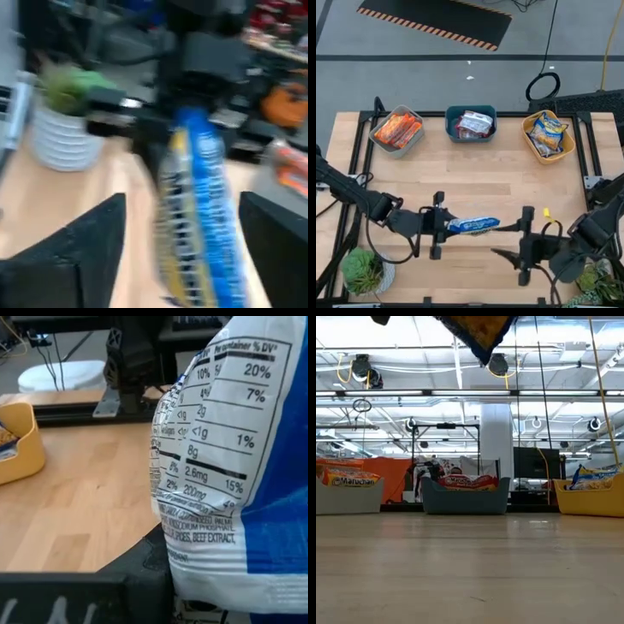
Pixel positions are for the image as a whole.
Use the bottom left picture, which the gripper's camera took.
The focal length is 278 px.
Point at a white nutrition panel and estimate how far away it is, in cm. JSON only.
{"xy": [237, 470], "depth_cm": 6.5}
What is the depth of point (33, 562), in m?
0.348
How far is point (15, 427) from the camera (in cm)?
50.7
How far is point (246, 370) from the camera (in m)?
0.061
